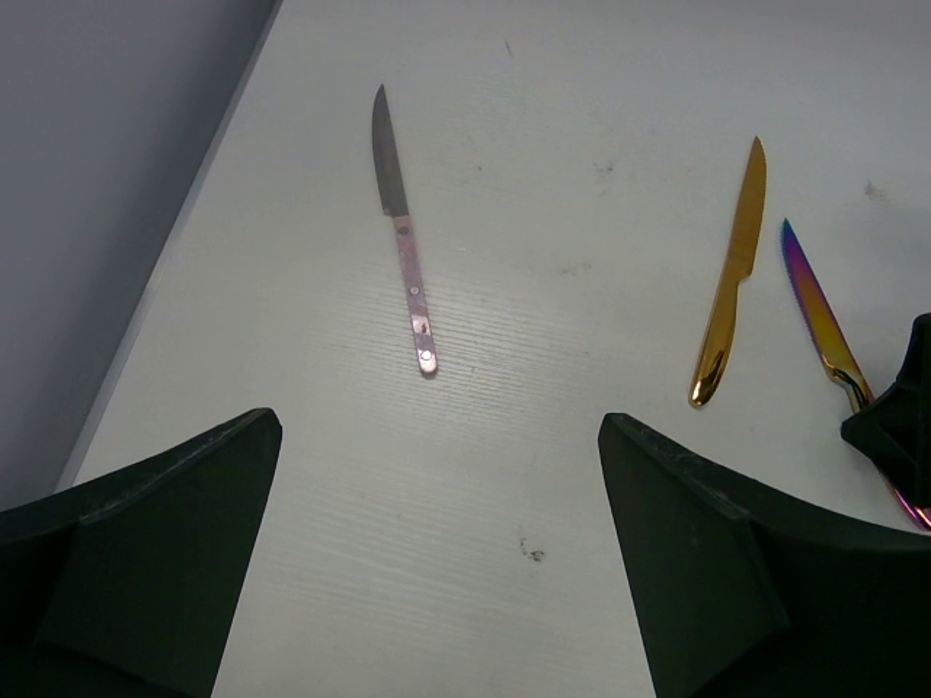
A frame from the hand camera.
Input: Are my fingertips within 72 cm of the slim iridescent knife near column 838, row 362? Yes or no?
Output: Yes
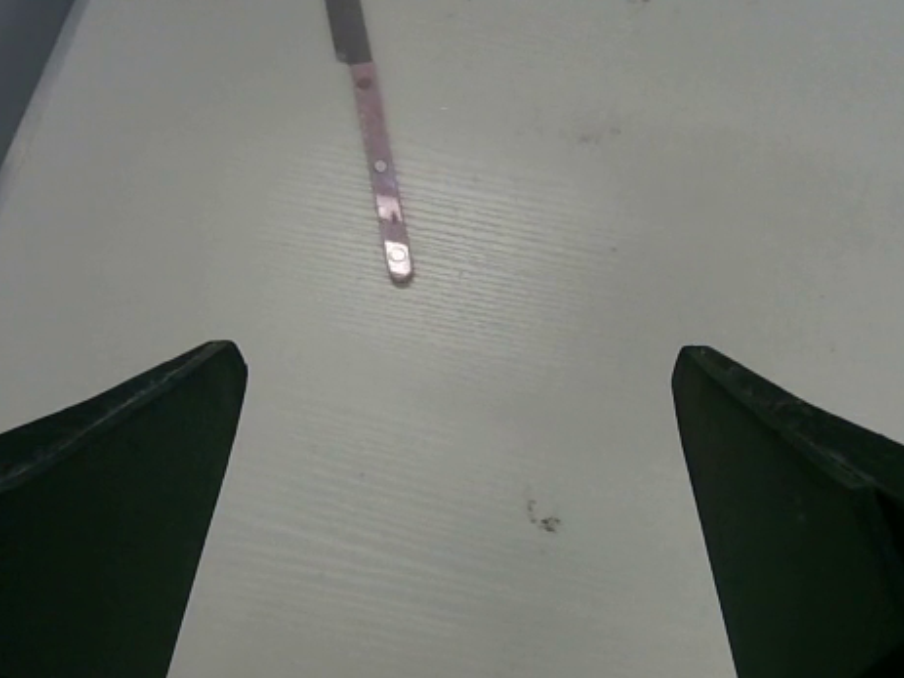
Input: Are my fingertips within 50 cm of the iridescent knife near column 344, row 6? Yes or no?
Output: Yes
